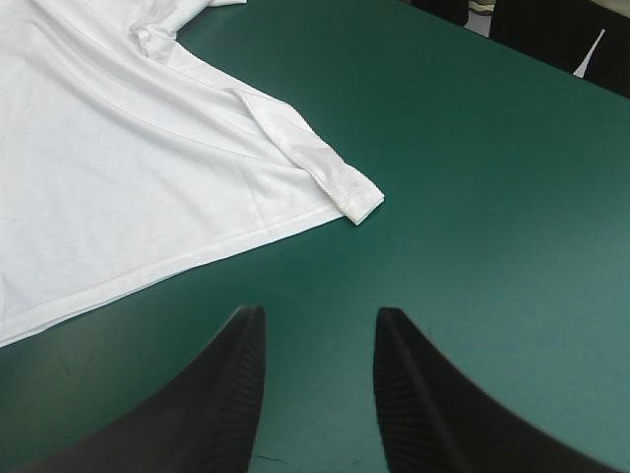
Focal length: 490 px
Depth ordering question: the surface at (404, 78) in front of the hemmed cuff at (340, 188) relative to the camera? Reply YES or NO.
NO.
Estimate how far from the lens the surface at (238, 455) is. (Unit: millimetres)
93 millimetres.
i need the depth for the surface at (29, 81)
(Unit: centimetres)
58.9 centimetres.
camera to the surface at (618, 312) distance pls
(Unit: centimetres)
41.9 centimetres.
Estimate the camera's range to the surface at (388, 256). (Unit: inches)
17.8 inches.
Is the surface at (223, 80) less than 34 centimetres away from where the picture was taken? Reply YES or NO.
NO.
